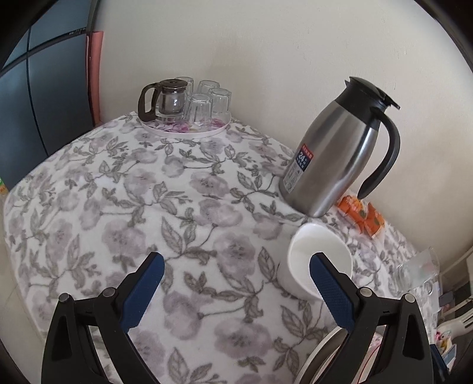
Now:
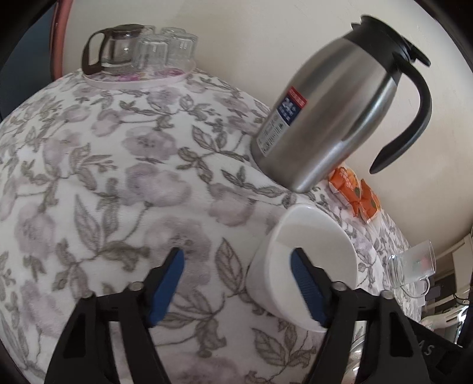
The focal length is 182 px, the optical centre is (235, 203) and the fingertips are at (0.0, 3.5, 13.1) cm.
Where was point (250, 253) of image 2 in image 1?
[280, 256]
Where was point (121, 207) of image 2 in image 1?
[197, 226]
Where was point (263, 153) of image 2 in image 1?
[287, 191]
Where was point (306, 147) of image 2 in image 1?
[316, 186]
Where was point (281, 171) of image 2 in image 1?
[301, 203]
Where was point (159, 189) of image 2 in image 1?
[222, 216]
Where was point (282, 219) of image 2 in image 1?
[296, 234]
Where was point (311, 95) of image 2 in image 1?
[316, 150]
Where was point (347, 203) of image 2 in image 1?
[354, 223]
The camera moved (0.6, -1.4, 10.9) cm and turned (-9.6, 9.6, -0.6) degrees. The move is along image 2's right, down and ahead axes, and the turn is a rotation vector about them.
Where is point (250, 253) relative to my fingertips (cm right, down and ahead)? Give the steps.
In image 1: (280, 256)
Lens distortion: too large to triangulate
Estimated depth: about 18.4 cm
Right of the camera = (x - centre x) * depth / focal length = (250 - 235) * 18.4 / 182 = 1.5 cm
Down from the camera = (y - centre y) * depth / focal length = (253 - 203) * 18.4 / 182 = 5.1 cm
Offset = (right, down, depth) - fingertips = (1.5, 5.1, 18.4) - (0.0, 3.5, 13.1) = (1.5, 1.6, 5.3) cm
Between the fingers? no
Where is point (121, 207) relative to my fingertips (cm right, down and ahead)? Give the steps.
In image 1: (197, 226)
Lens distortion: too large to triangulate
Estimated depth: about 15.1 cm
Right of the camera: about -11.0 cm
Down from the camera: about 0.4 cm
Offset = (right, down, depth) - fingertips = (-11.0, 0.4, 15.1) - (0.0, 3.5, 13.1) = (-11.0, -3.1, 2.0) cm
Between the fingers? no
